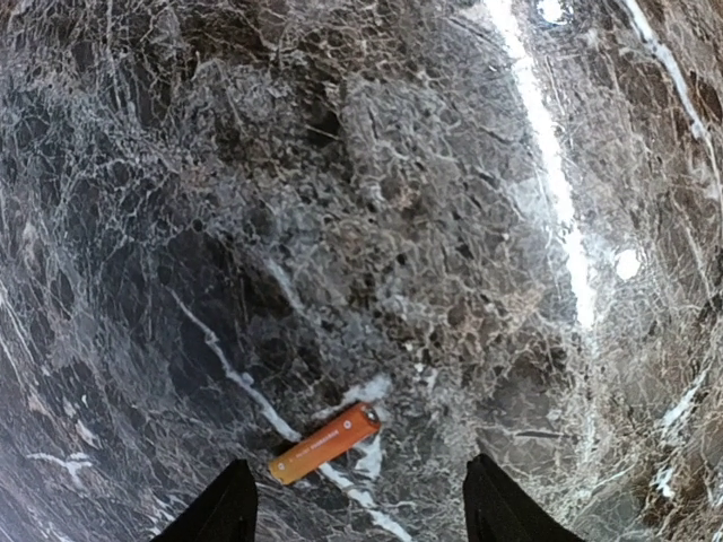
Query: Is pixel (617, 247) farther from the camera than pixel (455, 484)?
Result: no
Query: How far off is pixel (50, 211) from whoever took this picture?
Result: ~111 millimetres
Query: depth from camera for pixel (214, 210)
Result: ~105 millimetres
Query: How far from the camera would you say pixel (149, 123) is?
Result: ~100 millimetres
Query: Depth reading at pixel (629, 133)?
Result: ~87 millimetres
